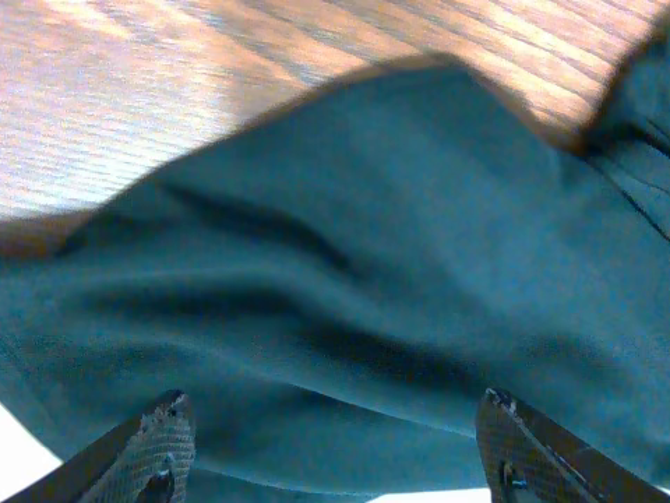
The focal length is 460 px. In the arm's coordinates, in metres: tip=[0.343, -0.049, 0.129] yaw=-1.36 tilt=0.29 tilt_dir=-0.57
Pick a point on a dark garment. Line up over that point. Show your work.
Dark garment: at (378, 260)
Going straight down, the gripper lands at: (279, 257)
Gap right in the picture ~ 0.053 m
Gap up in the picture ~ -0.007 m
Picture right, in the arm's axes = (cos(yaw), sin(yaw)) = (cos(-1.36), sin(-1.36)) = (0.209, -0.978)
Picture up, in the arm's axes = (-sin(yaw), cos(yaw)) = (0.978, 0.209)
Move = gap right * picture right + gap up * picture up = 0.053 * (0.209, -0.978) + (-0.007) * (0.978, 0.209) = (0.004, -0.053) m
Goal = tip + move = (0.343, -0.049) + (0.004, -0.053) = (0.347, -0.102) m
Distance to move = sqrt(0.004**2 + (-0.053)**2) = 0.053 m
Lined up to begin with (within 0.02 m)? 0.053 >= 0.02, so no
